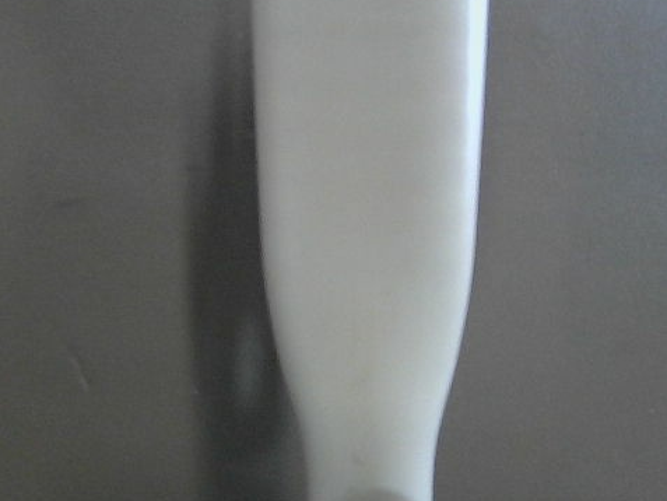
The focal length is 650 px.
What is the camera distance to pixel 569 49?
0.881 ft

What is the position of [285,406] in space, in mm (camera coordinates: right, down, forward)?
(-20, 67, 276)

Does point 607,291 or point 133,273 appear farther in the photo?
point 607,291

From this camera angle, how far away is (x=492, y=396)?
289 mm

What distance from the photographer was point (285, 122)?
147 mm

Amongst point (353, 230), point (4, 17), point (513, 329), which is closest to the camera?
point (353, 230)

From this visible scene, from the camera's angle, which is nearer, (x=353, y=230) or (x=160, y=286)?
(x=353, y=230)

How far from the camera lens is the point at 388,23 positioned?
144 mm

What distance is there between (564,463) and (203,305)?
0.586 feet

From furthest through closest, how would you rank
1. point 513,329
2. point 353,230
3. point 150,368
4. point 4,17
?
1. point 513,329
2. point 150,368
3. point 4,17
4. point 353,230

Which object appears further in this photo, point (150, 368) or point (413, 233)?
point (150, 368)

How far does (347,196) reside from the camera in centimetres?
14.5

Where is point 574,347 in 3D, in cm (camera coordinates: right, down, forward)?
(10.6, 4.3, 29.1)

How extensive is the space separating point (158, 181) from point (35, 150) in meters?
0.047

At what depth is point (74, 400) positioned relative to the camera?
0.261 m

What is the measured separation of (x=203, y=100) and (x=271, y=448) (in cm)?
14.8

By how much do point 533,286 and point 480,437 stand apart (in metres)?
0.071

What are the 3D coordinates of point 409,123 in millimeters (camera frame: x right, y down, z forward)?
(17, -28, 146)

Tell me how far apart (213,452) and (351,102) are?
0.184 metres

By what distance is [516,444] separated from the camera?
11.60 inches

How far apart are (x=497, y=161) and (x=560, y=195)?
1.25 inches

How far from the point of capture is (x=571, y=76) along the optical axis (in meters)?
0.271

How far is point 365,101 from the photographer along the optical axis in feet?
0.473
